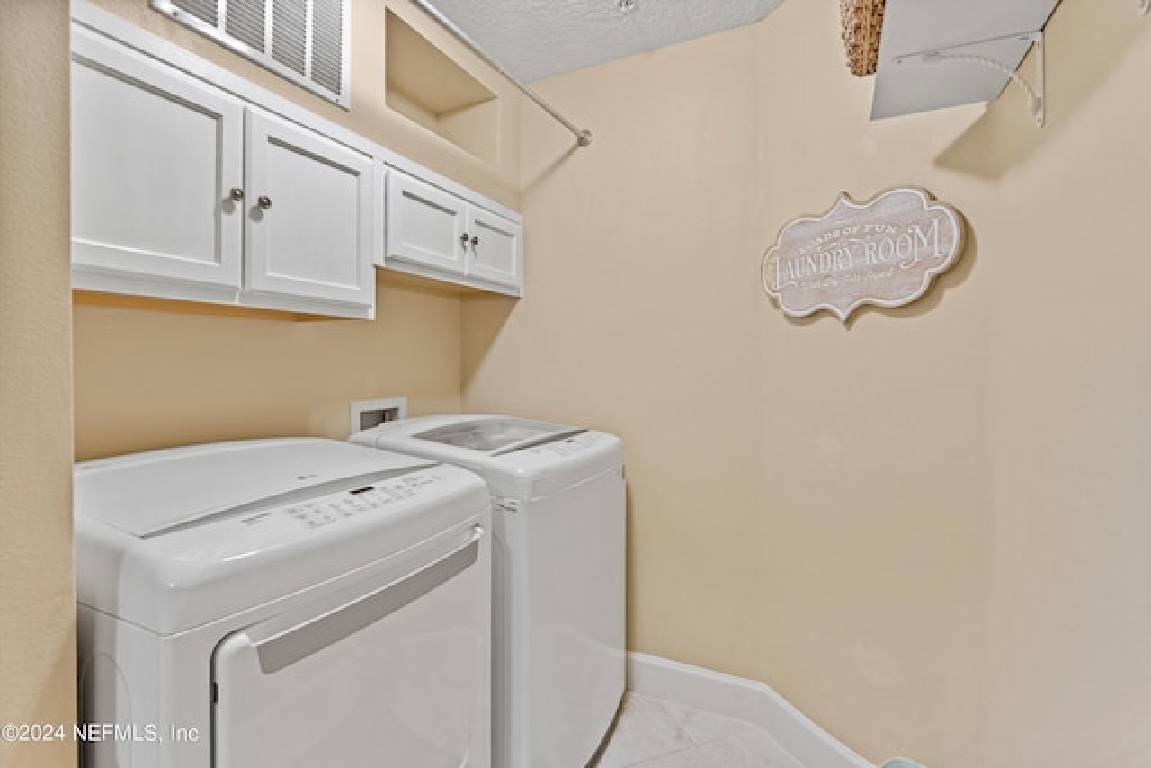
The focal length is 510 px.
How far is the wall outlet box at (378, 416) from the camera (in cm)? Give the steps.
Edge pixels: (350, 417), (407, 411)
Physical size: about 22.5 cm
Apparent size = sqrt((407 - 350)^2 + (417 - 411)^2) = 57 px
Depth = focal length * physical size / apparent size = 510 * 22.5 / 57 = 201.3 cm
